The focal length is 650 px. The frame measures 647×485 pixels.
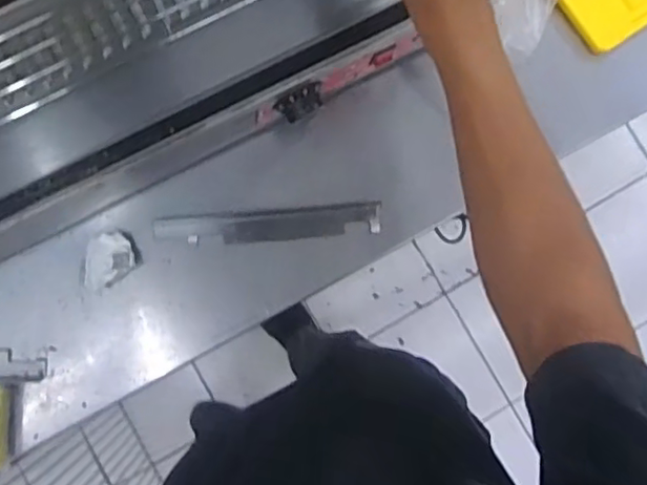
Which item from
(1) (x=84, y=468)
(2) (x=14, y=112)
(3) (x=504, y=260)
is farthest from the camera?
(1) (x=84, y=468)

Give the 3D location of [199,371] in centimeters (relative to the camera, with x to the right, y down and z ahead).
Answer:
(-29.2, 30.1, 150.9)

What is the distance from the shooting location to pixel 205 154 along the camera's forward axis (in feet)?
2.32

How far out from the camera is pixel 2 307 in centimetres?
66.9

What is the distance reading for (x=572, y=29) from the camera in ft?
2.42

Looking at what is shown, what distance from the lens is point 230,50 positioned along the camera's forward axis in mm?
599

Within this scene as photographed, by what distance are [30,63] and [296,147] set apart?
0.31m

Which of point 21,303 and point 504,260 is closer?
point 504,260

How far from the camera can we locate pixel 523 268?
0.43 m

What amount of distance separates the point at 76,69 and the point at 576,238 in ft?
1.44

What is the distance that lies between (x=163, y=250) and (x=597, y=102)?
0.52m

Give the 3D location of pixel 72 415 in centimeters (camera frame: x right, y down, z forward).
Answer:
(-26.7, 18.4, 67.7)

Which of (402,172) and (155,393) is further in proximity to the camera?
(155,393)

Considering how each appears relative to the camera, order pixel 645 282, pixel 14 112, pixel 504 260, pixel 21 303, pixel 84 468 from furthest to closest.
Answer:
pixel 645 282
pixel 84 468
pixel 21 303
pixel 14 112
pixel 504 260

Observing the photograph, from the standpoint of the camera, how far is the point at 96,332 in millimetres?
681

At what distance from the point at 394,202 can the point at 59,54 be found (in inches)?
14.88

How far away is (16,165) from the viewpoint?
58.6 centimetres

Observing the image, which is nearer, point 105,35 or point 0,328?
point 105,35

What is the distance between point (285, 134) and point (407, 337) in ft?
2.90

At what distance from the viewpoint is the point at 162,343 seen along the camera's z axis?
69.8cm

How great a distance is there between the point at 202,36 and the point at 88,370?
36.7 cm

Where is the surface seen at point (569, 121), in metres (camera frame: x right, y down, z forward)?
(0.282, -0.140, 0.772)

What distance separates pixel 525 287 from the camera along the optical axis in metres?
0.43
